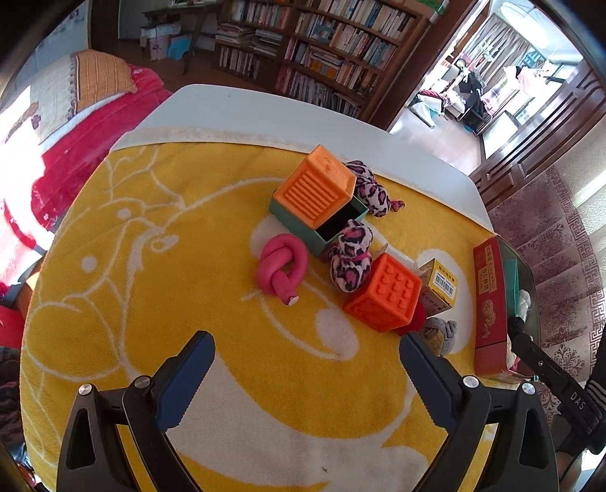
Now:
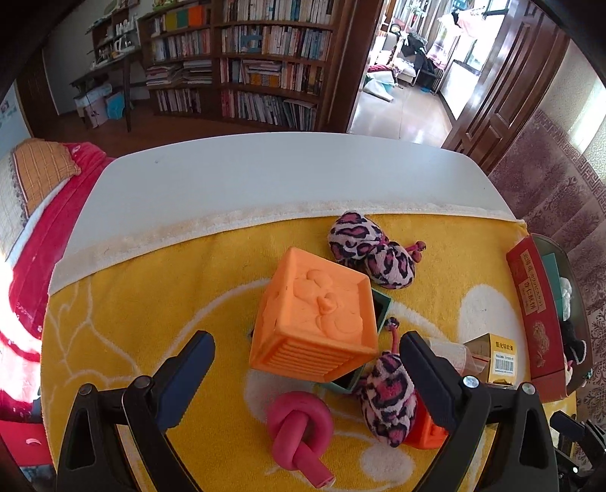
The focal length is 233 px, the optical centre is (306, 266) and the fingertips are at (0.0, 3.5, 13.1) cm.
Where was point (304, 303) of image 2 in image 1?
[319, 163]
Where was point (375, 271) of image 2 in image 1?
[362, 194]
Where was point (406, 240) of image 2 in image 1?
[392, 196]
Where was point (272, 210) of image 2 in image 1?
[307, 147]
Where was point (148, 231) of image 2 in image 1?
[216, 130]
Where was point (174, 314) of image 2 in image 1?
[221, 179]
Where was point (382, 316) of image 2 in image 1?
[358, 217]
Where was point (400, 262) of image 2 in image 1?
[380, 193]
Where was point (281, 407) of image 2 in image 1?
[276, 242]
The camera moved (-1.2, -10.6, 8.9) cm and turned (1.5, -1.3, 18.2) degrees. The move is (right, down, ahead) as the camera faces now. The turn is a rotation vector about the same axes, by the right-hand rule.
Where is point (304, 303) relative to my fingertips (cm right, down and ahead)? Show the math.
Match in image 1: (319, 163)
Lens distortion: too large to triangulate
Depth by eye ≈ 10.7 cm
Right of the camera = (x − centre x) × depth / focal length = (304 − 306) × 10.7 / 233 = -0.1 cm
Down from the camera = (y − centre y) × depth / focal length = (303 − 266) × 10.7 / 233 = 1.7 cm
Offset = (right, down, depth) − fingertips = (-0.1, 1.7, 10.7) − (0.0, 3.5, 13.1) = (-0.1, -1.8, -2.4) cm
If I closed now, would that point be between the fingertips? no
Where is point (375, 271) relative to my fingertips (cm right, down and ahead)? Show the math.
Match in image 1: (362, 194)
Lens distortion: too large to triangulate
Depth by eye ≈ 18.7 cm
Right of the camera ≈ 5.7 cm
Down from the camera ≈ 0.5 cm
Offset = (right, down, depth) − fingertips = (5.7, 0.5, 18.7) − (0.0, 3.5, 13.1) = (5.7, -3.0, 5.6) cm
If I closed now, would that point be between the fingertips? no
